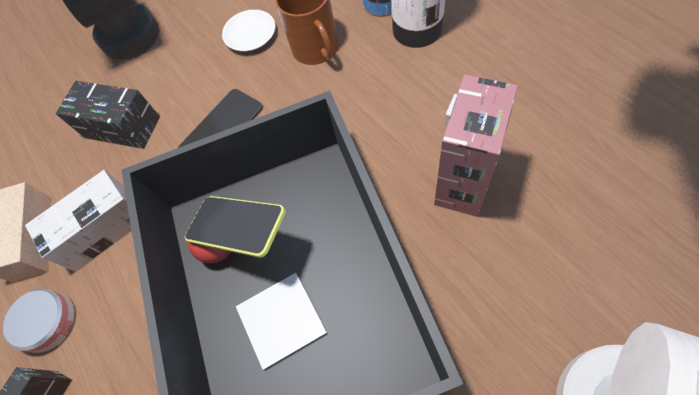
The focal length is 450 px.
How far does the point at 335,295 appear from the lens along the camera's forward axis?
2.039 feet

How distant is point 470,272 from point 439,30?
422mm

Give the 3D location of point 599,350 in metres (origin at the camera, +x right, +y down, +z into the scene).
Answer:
(0.290, 0.178, 0.525)

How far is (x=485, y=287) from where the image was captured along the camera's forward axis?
605mm

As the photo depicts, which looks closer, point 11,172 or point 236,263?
point 236,263

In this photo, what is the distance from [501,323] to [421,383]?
128 millimetres

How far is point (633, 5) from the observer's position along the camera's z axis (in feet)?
2.536

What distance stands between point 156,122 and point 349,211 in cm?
38.5

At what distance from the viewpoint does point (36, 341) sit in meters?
0.611

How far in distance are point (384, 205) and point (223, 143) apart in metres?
0.245

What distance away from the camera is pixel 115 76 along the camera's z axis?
2.773 ft

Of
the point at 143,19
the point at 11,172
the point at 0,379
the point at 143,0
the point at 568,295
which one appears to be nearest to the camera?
the point at 568,295

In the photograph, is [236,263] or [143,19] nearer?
[236,263]

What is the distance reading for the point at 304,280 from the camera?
63.5cm

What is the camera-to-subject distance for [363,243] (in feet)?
2.126

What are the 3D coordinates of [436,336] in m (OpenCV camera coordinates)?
(0.091, 0.145, 0.472)

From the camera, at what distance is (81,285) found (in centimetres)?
67.6

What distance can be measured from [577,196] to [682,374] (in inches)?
13.71

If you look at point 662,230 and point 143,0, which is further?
point 143,0

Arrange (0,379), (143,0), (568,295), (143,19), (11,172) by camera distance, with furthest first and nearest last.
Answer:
(143,0), (143,19), (11,172), (0,379), (568,295)

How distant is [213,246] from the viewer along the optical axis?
573 millimetres

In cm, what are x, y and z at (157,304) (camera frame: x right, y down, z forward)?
(-22.6, 12.7, 53.6)

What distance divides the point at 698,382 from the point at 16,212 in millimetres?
831
